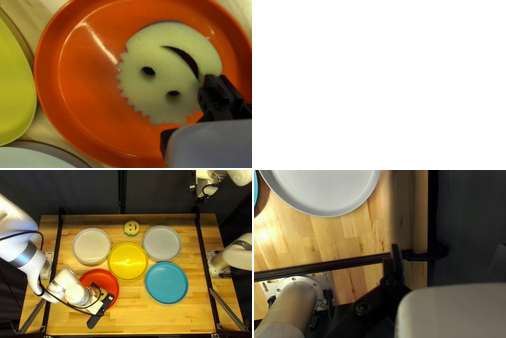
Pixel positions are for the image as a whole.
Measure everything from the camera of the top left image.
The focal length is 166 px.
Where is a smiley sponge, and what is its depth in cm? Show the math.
Location: (163, 71)
Edge pixels: (142, 116), (190, 26)
Size in pixels = sqrt((190 - 142)**2 + (116 - 26)**2) = 102 px
Actual size ~ 10.4 cm
Distance = focal length * actual size / size in pixels = 166 * 10.4 / 102 = 16.9 cm
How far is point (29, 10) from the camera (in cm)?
17.4
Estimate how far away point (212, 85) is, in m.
0.135
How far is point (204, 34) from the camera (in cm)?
17.6
